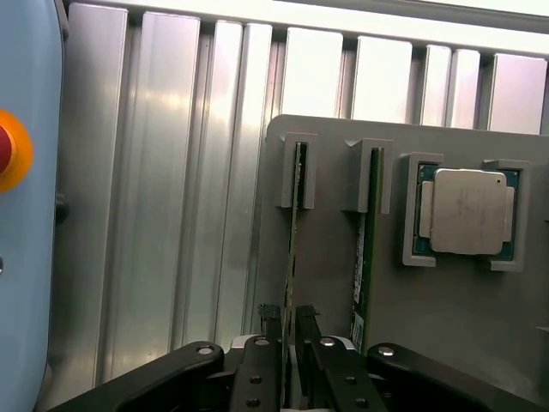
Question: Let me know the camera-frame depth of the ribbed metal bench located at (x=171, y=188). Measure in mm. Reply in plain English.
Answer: Along the camera's viewing axis, the ribbed metal bench located at (x=171, y=188) is 185 millimeters out.

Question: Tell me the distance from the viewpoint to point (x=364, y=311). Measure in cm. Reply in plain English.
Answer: Point (x=364, y=311) sits 16.0 centimeters from the camera.

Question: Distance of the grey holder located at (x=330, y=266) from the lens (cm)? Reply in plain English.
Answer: Along the camera's viewing axis, the grey holder located at (x=330, y=266) is 18.2 centimeters out.

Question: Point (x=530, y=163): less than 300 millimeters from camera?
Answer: Yes

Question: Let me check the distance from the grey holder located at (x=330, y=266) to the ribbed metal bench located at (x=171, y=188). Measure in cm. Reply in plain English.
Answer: From the grey holder located at (x=330, y=266) to the ribbed metal bench located at (x=171, y=188) it is 9.7 centimeters.

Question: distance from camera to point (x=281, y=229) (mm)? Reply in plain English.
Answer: The distance from the camera to point (x=281, y=229) is 182 millimeters.

